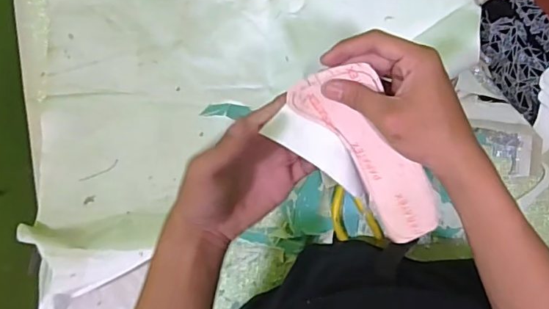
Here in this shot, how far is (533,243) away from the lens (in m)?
0.349

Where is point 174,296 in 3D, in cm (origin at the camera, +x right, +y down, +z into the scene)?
(-7.5, 10.9, 40.5)

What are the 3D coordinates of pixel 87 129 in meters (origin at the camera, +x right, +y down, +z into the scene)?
(-0.247, -0.035, 0.719)

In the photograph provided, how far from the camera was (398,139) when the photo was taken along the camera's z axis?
36.3 cm

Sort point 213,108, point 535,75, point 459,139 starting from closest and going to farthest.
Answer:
point 459,139 < point 535,75 < point 213,108

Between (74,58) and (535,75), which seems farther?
(74,58)

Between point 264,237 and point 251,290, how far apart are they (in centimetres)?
7.1

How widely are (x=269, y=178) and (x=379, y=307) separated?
143 millimetres

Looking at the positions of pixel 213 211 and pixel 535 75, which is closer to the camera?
pixel 213 211

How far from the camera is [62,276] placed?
0.638 metres

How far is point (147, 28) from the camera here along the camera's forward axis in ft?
2.364

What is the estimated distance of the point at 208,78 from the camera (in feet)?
2.309

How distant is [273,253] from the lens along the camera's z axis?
2.193 feet

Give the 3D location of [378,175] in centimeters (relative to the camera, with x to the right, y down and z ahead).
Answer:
(8.9, 1.8, 40.9)

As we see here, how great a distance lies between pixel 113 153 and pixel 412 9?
1.494 feet

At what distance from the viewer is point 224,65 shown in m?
0.699

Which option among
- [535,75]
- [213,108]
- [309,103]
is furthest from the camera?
[213,108]

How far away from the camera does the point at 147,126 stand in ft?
2.344

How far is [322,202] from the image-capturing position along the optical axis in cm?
65.3

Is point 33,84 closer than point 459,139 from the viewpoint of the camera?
No

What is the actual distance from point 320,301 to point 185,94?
387 millimetres

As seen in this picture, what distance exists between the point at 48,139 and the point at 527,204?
25.73 inches

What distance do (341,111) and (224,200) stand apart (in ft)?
0.391
